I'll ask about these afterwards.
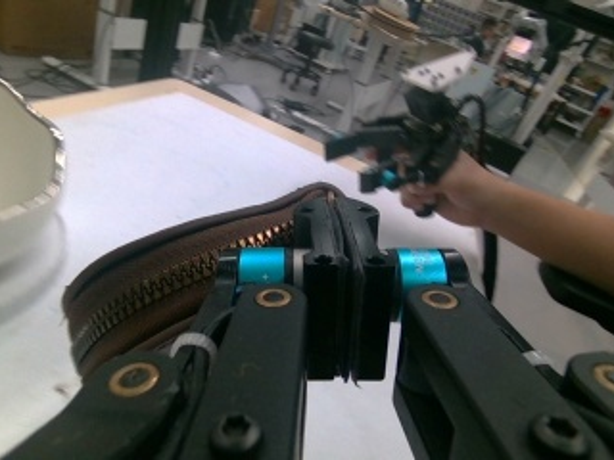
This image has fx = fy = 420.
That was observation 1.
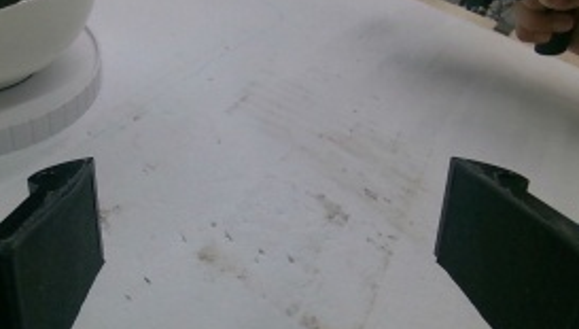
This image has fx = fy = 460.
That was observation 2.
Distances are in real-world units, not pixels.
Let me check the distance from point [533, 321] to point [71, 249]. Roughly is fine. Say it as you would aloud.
eight centimetres

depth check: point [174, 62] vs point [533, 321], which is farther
point [174, 62]

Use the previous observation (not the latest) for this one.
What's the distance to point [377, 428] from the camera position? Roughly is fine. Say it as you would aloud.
twenty-seven centimetres

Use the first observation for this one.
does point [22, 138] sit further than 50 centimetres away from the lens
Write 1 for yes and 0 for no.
0

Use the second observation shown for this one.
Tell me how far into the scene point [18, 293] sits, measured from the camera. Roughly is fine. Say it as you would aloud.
six centimetres

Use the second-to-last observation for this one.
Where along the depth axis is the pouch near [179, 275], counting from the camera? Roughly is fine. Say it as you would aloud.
twelve centimetres

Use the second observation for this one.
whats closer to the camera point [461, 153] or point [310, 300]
point [310, 300]

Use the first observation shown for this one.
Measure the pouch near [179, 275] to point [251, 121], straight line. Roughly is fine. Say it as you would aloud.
sixty-three centimetres

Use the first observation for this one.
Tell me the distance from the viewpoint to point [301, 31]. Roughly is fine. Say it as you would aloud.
three hundred ninety centimetres

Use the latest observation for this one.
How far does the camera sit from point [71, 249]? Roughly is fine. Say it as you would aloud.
eight centimetres

